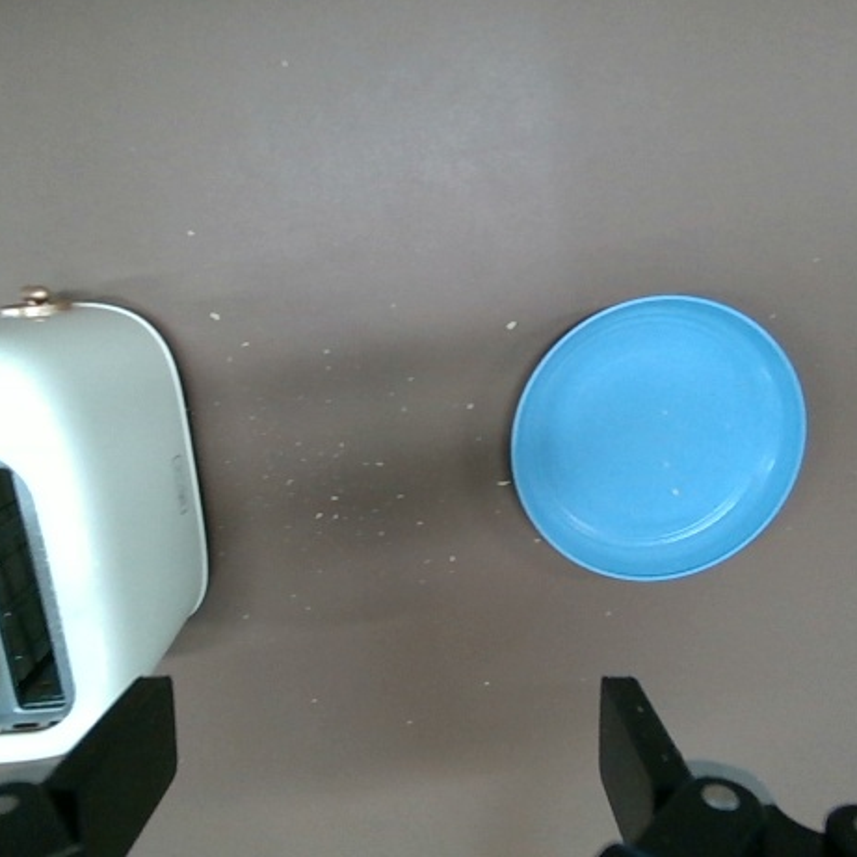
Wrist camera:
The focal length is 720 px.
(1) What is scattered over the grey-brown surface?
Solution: Small pale specks that look like crumbs are scattered over it.
(2) 30 centimetres wide hole, the blue plate at x=657, y=437 pass or not
Solution: yes
(3) Which of the white toaster at x=106, y=467 or the blue plate at x=657, y=437 is the shorter distance from the camera?
Solution: the white toaster
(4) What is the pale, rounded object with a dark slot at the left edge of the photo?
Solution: It looks like a toaster.
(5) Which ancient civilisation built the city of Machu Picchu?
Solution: The Inca
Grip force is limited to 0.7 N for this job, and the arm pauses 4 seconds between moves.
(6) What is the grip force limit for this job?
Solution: 0.7 N
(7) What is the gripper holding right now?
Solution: Nothing
